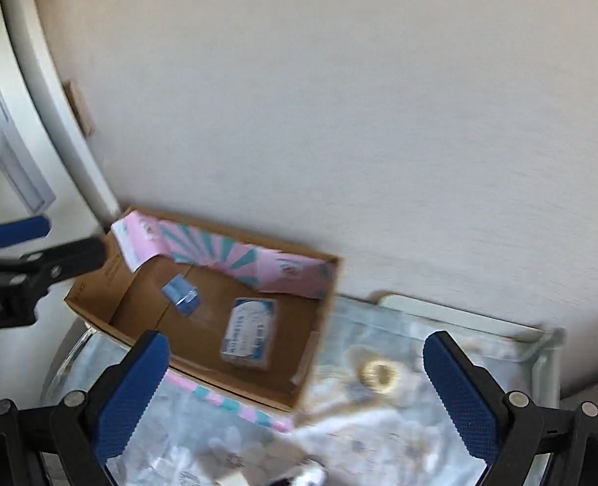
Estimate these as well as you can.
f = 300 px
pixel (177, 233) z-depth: 0.366m.
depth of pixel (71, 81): 0.263m.
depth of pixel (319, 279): 0.346m.
